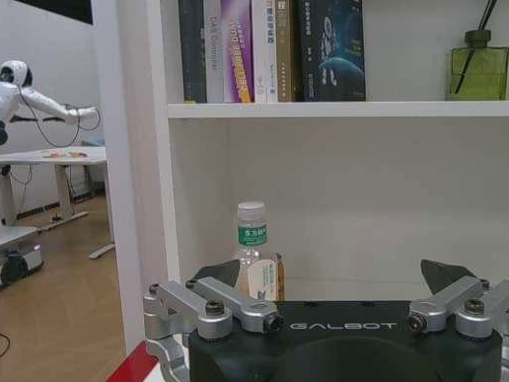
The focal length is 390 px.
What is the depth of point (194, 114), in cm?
50.2
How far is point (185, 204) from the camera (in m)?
0.560
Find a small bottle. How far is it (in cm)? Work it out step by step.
Position in the image: (479, 66)
Endpoints: (452, 64), (507, 66)
Apparent size = sqrt((507 - 452)^2 + (66 - 64)^2) = 55 px
Actual size ≈ 8.8 cm
Distance from the camera = focal length * actual size / apparent size = 390 * 8.8 / 55 = 62.4 cm
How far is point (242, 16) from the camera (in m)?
0.535
